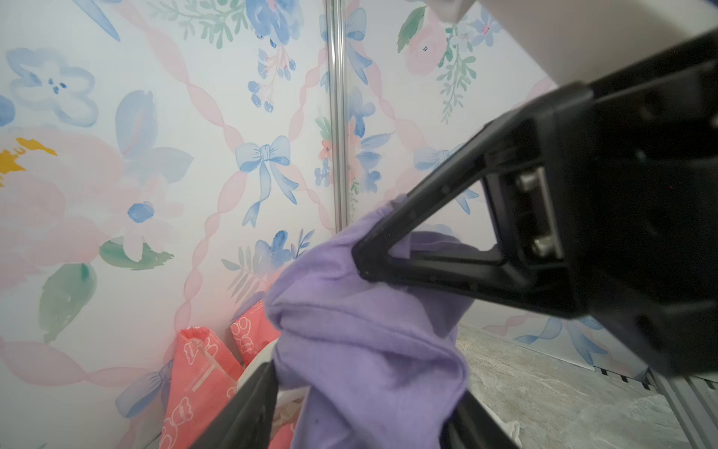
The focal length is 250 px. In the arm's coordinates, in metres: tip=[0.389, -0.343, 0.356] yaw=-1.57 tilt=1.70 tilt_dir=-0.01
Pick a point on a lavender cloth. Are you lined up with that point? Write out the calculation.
Lavender cloth: at (367, 340)
Going straight down, the gripper lands at: (351, 375)
Offset right in the image ~ 0.006 m
Offset up in the image ~ -0.003 m
Image right, in the arm's axes = (cos(yaw), sin(yaw)) = (cos(-1.57), sin(-1.57)) = (0.001, -1.000)
Image up, in the arm's axes = (-sin(yaw), cos(yaw)) = (1.000, 0.001)
Move = offset right * image right + offset up * image up = 0.006 * (0.001, -1.000) + (-0.003) * (1.000, 0.001) = (-0.003, -0.006) m
Goal = tip + move = (0.389, -0.343) + (-0.003, -0.006) = (0.386, -0.349) m
Distance to move = sqrt((-0.003)**2 + (-0.006)**2) = 0.007 m
Lined up (within 0.02 m)? 0.007 < 0.02, so yes
